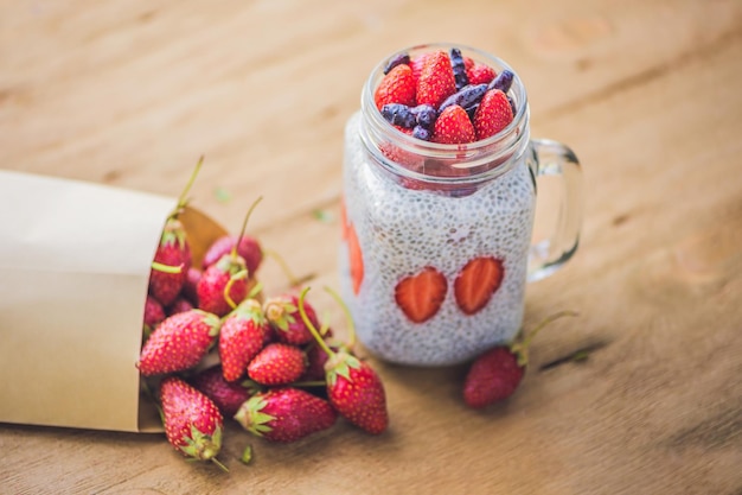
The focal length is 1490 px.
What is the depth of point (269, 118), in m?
0.757
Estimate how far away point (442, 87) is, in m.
0.589
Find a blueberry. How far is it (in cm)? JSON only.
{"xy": [465, 96], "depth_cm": 58.4}
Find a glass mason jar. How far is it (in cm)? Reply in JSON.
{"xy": [448, 229], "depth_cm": 59.5}
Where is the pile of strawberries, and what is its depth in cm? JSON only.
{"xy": [245, 351], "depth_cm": 61.4}
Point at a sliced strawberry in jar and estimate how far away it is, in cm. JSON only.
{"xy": [421, 294], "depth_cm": 62.3}
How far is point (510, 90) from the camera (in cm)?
60.3
